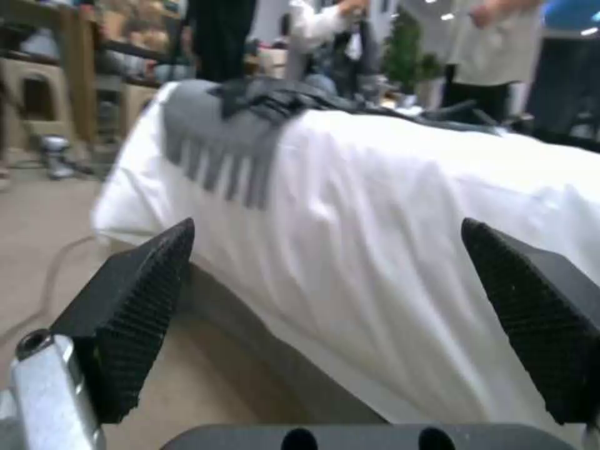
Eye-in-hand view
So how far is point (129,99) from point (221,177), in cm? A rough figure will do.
~162 cm
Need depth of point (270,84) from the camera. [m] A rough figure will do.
I'd estimate 0.60 m.
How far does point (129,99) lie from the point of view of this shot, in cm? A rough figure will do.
Looks like 188 cm.
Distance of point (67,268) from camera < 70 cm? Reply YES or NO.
NO
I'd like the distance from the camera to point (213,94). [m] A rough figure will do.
0.70 m.
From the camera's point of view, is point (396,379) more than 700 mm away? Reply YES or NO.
NO
